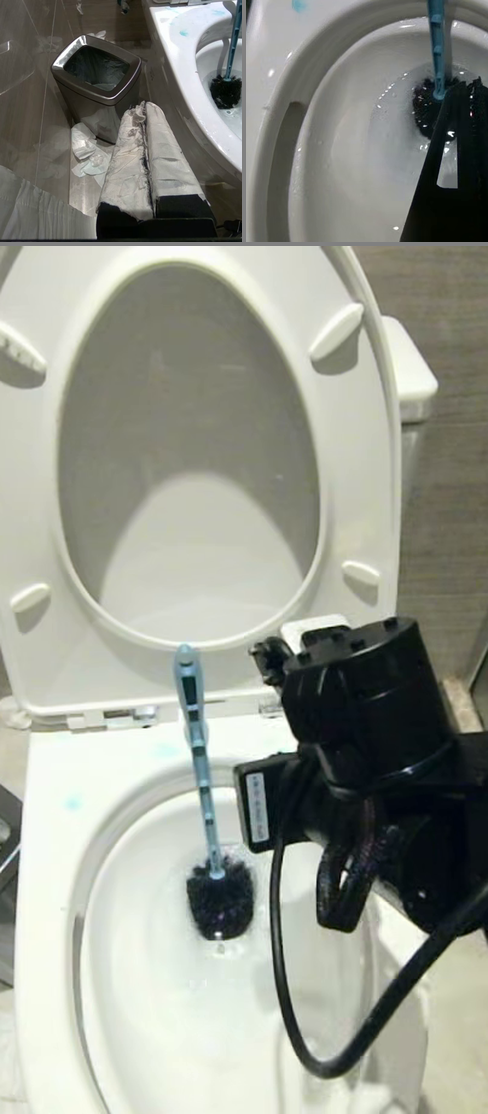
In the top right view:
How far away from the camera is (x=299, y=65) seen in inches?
13.73

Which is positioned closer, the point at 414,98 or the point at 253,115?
the point at 253,115

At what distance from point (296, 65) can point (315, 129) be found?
9.5cm

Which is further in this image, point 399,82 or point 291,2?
point 399,82

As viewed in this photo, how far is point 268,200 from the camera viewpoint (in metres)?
0.366

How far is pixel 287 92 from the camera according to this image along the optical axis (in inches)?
14.01

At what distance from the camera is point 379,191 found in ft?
1.458

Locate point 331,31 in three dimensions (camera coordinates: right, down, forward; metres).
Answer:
(-0.034, -0.092, 0.341)

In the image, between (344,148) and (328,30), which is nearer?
(328,30)

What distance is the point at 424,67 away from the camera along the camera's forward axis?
41.3 centimetres

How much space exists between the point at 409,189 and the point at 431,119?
99mm

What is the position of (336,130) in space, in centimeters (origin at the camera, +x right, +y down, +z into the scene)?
(-3.6, 1.1, 43.3)

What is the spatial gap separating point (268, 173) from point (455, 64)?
0.787ft

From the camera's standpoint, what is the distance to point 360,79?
420 millimetres

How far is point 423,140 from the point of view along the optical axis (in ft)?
1.463

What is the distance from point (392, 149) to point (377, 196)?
0.214 feet

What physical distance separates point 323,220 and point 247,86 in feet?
0.584

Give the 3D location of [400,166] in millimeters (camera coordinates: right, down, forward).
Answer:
(47, 62, 446)

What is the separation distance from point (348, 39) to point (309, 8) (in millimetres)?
56

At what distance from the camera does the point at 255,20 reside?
350 mm

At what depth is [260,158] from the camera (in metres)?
0.349
